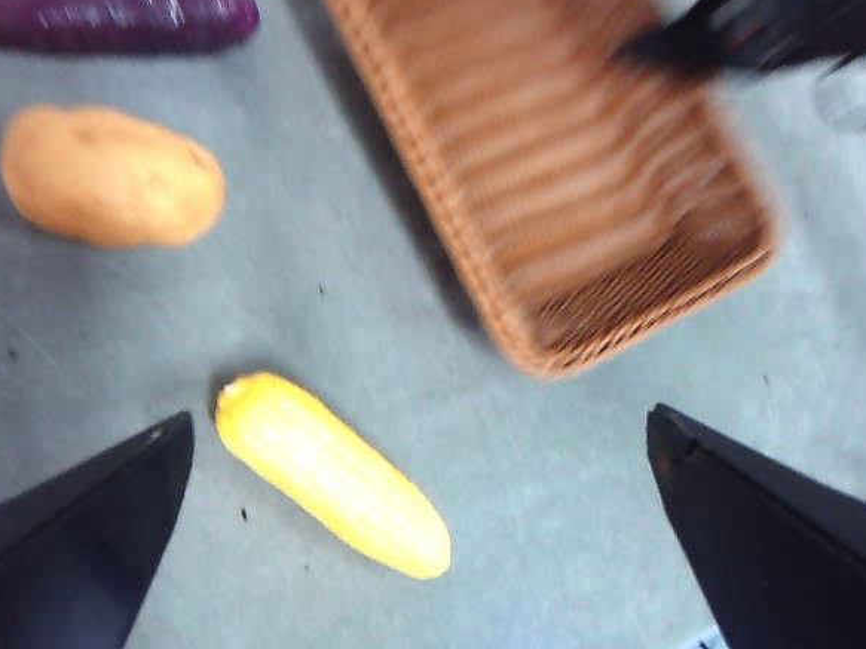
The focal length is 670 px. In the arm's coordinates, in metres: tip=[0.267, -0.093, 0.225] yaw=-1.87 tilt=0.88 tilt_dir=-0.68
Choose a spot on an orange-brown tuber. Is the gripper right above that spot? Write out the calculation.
Orange-brown tuber: pixel (112, 175)
Going straight down, the gripper lands at: (230, 534)
Gap right in the picture ≈ -0.077 m
Gap up in the picture ≈ 0.137 m
Picture right, in the arm's axes = (cos(yaw), sin(yaw)) = (cos(-1.87), sin(-1.87)) = (-0.295, -0.956)
Picture up, in the arm's axes = (-sin(yaw), cos(yaw)) = (0.956, -0.295)
Move = gap right * picture right + gap up * picture up = -0.077 * (-0.295, -0.956) + 0.137 * (0.956, -0.295) = (0.154, 0.033) m
Target = tip + move = (0.267, -0.093) + (0.154, 0.033) = (0.421, -0.060) m
Length of the move = sqrt(0.154^2 + 0.033^2) = 0.157 m
Lined up (within 0.02 m)? 0.157 >= 0.02, so no
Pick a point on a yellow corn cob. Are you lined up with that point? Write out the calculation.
Yellow corn cob: pixel (330, 475)
Going straight down, the gripper lands at: (230, 534)
Gap right in the picture ≈ 0.035 m
Gap up in the picture ≈ 0.023 m
Picture right, in the arm's axes = (cos(yaw), sin(yaw)) = (cos(-1.87), sin(-1.87)) = (-0.295, -0.956)
Picture up, in the arm's axes = (-sin(yaw), cos(yaw)) = (0.956, -0.295)
Move = gap right * picture right + gap up * picture up = 0.035 * (-0.295, -0.956) + 0.023 * (0.956, -0.295) = (0.012, -0.040) m
Target = tip + move = (0.267, -0.093) + (0.012, -0.040) = (0.279, -0.133) m
Length of the move = sqrt(0.012^2 + (-0.040)^2) = 0.042 m
Lined up (within 0.02 m)? 0.042 >= 0.02, so no
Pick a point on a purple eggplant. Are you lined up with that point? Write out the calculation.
Purple eggplant: pixel (107, 14)
Going straight down, the gripper lands at: (230, 534)
Gap right in the picture ≈ -0.096 m
Gap up in the picture ≈ 0.240 m
Picture right, in the arm's axes = (cos(yaw), sin(yaw)) = (cos(-1.87), sin(-1.87)) = (-0.295, -0.956)
Picture up, in the arm's axes = (-sin(yaw), cos(yaw)) = (0.956, -0.295)
Move = gap right * picture right + gap up * picture up = -0.096 * (-0.295, -0.956) + 0.240 * (0.956, -0.295) = (0.258, 0.021) m
Target = tip + move = (0.267, -0.093) + (0.258, 0.021) = (0.525, -0.072) m
Length of the move = sqrt(0.258^2 + 0.021^2) = 0.259 m
Lined up (within 0.02 m)? 0.259 >= 0.02, so no
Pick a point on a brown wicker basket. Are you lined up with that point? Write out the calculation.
Brown wicker basket: pixel (560, 159)
Going straight down, the gripper lands at: (230, 534)
Gap right in the picture ≈ 0.193 m
Gap up in the picture ≈ 0.253 m
Picture right, in the arm's axes = (cos(yaw), sin(yaw)) = (cos(-1.87), sin(-1.87)) = (-0.295, -0.956)
Picture up, in the arm's axes = (-sin(yaw), cos(yaw)) = (0.956, -0.295)
Move = gap right * picture right + gap up * picture up = 0.193 * (-0.295, -0.956) + 0.253 * (0.956, -0.295) = (0.185, -0.259) m
Target = tip + move = (0.267, -0.093) + (0.185, -0.259) = (0.452, -0.352) m
Length of the move = sqrt(0.185^2 + (-0.259)^2) = 0.318 m
Lined up (within 0.02 m)? 0.318 >= 0.02, so no
